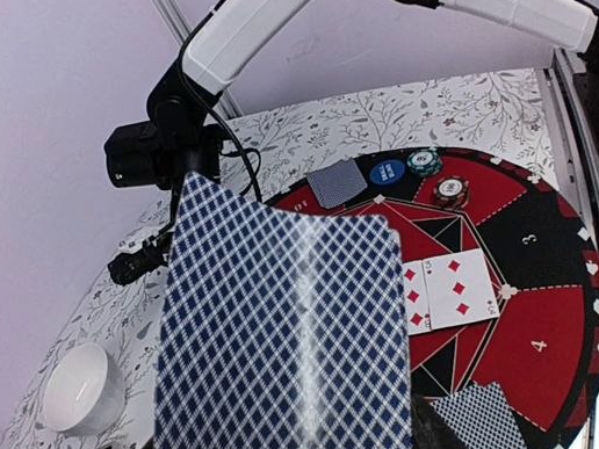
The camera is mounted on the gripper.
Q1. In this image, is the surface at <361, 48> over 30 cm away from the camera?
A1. Yes.

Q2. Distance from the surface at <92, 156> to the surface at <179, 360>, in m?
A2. Around 0.683 m.

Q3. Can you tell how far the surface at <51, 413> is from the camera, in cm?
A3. Around 36.8 cm.

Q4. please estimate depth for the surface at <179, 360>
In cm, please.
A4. Around 8.0 cm.

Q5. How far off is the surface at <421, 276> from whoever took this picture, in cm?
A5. Around 37.4 cm.

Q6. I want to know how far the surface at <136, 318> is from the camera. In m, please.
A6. Around 0.522 m.

